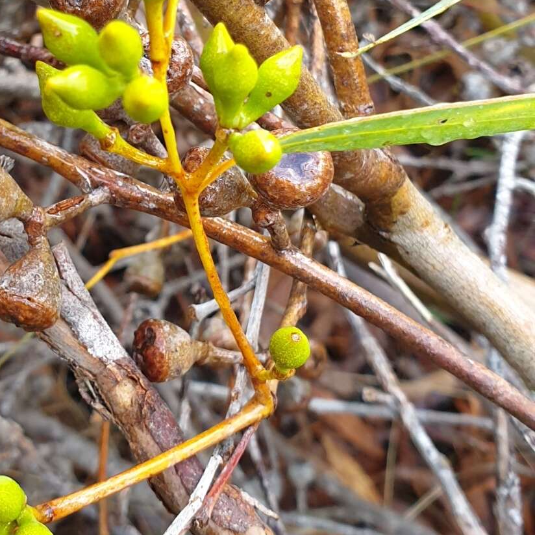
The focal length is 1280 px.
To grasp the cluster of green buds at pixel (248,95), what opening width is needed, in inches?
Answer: 0.4 in
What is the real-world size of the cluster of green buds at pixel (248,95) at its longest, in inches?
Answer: 0.7 in
